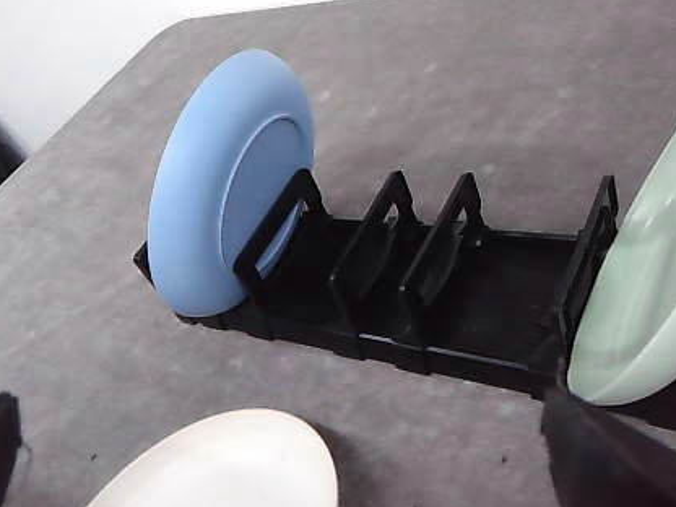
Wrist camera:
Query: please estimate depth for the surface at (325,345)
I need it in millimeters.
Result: Approx. 522 mm.
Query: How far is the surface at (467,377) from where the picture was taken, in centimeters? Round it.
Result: Approx. 46 cm.
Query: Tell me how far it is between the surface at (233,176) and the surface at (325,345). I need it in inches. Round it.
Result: Approx. 5 in.
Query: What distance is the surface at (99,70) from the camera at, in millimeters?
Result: Approx. 1325 mm.
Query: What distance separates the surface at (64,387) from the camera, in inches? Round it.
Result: Approx. 24 in.
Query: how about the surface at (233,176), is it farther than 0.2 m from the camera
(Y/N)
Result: Y.
